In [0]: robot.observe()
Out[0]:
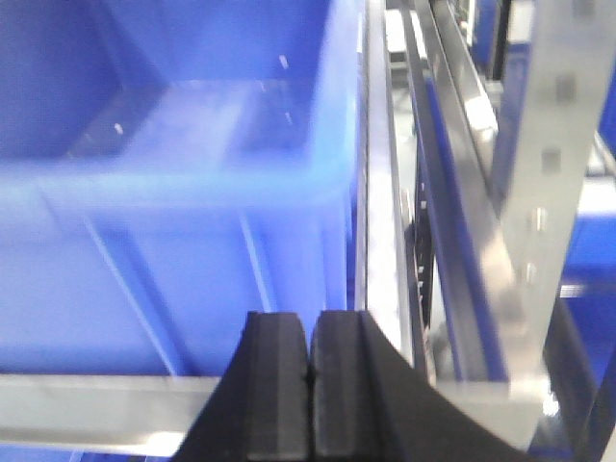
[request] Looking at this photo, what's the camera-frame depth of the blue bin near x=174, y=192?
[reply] Approximately 17.8 cm.
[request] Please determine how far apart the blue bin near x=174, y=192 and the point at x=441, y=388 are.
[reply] Approximately 20.8 cm.
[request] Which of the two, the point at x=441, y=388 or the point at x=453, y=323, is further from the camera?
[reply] The point at x=453, y=323.
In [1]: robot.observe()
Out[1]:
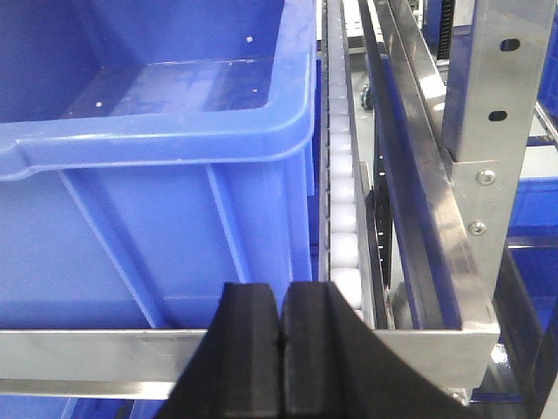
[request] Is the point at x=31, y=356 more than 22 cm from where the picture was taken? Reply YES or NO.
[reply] YES.
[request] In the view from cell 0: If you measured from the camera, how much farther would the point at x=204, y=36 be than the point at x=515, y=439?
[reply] Approximately 32.5 cm.
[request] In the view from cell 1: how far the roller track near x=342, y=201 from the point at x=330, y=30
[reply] Approximately 40.0 cm.
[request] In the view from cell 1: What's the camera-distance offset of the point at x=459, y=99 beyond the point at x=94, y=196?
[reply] Approximately 10.7 cm.
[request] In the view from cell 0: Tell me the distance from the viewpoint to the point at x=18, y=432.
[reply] Approximately 33.1 cm.
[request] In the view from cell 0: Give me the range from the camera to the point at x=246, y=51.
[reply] Approximately 61.8 cm.
